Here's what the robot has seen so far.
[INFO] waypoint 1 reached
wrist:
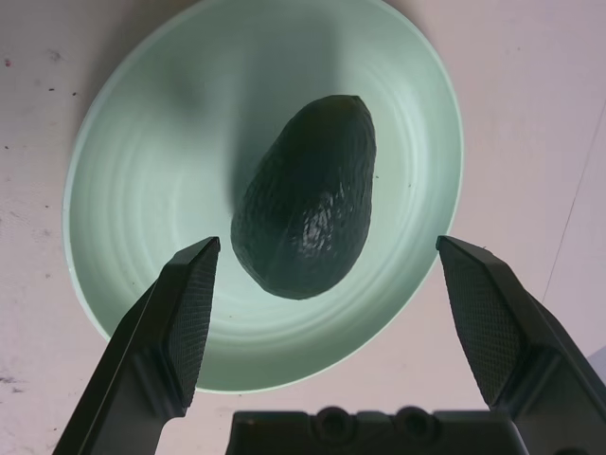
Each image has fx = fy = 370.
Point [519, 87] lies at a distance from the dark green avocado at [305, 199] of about 19.5 centimetres.
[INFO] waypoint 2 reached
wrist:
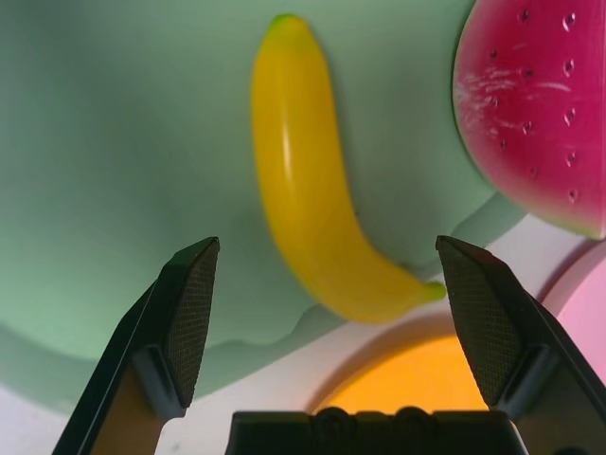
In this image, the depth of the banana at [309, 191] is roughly 15.4 centimetres.
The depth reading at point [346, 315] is 17.9 centimetres.
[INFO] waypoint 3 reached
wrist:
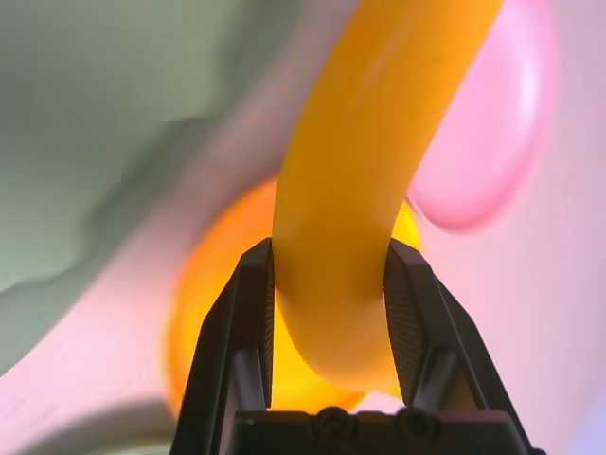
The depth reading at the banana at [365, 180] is 10.1 centimetres.
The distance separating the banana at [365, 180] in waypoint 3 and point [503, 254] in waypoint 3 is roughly 32.2 centimetres.
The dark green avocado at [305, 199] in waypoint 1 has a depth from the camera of 12.1 centimetres.
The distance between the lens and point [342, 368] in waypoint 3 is 13.5 centimetres.
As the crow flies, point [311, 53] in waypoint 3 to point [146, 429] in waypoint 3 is 23.0 centimetres.
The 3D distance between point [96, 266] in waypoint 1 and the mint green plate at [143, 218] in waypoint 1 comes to 2.9 centimetres.
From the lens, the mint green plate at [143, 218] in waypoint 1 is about 17.0 centimetres away.
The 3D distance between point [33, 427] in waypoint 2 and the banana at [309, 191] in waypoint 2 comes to 16.5 centimetres.
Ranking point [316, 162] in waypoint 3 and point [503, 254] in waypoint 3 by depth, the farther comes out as point [503, 254] in waypoint 3.
